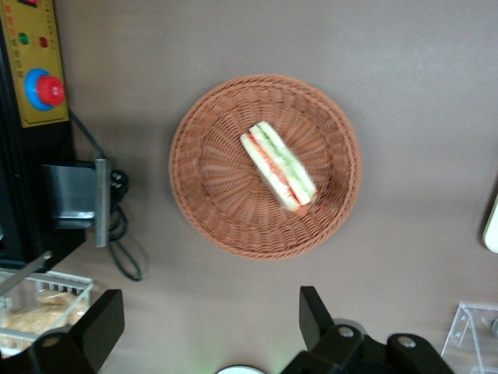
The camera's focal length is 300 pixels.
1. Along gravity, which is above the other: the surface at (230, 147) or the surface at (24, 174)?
It's the surface at (24, 174).
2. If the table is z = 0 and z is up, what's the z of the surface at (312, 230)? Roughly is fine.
It's 42 millimeters up.
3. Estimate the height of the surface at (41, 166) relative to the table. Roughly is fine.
Its height is 87 millimeters.
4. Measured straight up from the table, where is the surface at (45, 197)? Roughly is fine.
It's 89 millimeters up.
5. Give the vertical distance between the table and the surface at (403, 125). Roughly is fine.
Its height is 0 millimeters.
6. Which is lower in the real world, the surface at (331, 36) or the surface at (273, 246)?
The surface at (331, 36) is lower.
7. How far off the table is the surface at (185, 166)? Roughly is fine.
Its height is 38 millimeters.
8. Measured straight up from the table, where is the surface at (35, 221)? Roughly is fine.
It's 117 millimeters up.
